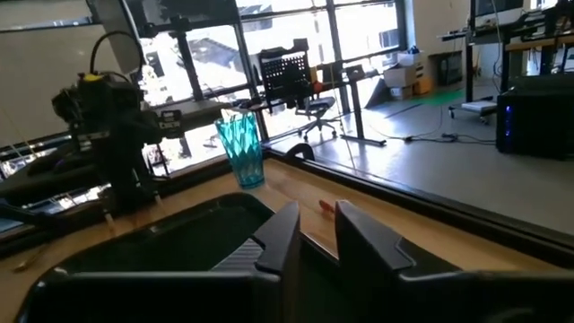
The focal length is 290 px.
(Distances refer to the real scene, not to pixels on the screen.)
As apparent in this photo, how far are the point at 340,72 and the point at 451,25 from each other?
2.813 metres

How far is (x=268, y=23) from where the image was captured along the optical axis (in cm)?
384.3

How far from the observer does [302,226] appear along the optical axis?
1.530 ft

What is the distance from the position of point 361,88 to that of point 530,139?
258.1 cm

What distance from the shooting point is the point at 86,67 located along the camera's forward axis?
8.408 feet

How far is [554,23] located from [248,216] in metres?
3.318

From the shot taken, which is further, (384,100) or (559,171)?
(384,100)

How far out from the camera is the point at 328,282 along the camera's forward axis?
1.105 feet

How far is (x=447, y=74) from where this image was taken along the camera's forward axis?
495.7cm

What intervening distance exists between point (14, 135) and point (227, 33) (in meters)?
2.363

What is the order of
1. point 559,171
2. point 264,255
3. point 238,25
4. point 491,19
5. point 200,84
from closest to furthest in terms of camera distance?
point 264,255
point 200,84
point 559,171
point 491,19
point 238,25

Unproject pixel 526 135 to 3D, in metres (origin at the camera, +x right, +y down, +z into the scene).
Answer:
(1.970, -0.222, 2.433)

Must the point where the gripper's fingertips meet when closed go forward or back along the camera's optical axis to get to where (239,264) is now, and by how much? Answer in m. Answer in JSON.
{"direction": "back", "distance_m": 0.049}

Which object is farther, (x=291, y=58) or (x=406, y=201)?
(x=291, y=58)

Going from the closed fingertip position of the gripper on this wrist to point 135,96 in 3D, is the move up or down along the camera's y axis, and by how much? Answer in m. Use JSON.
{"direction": "up", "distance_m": 0.139}

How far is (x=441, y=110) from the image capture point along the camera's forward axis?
401.0 cm

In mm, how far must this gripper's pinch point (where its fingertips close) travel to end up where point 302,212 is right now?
403

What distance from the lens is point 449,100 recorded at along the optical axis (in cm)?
444.7

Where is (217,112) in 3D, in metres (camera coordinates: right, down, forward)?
(-0.273, -0.181, 1.059)

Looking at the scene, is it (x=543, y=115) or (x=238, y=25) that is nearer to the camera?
(x=543, y=115)

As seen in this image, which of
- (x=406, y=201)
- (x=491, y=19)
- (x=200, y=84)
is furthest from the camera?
(x=491, y=19)

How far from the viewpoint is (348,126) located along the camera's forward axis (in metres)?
4.010

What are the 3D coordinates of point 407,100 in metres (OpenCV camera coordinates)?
(1.913, -1.020, 4.830)

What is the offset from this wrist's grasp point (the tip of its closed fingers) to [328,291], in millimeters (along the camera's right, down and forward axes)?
(30, 126, 216)

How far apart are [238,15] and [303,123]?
5.286 feet

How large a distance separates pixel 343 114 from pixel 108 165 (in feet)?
11.997

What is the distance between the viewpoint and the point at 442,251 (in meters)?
0.348
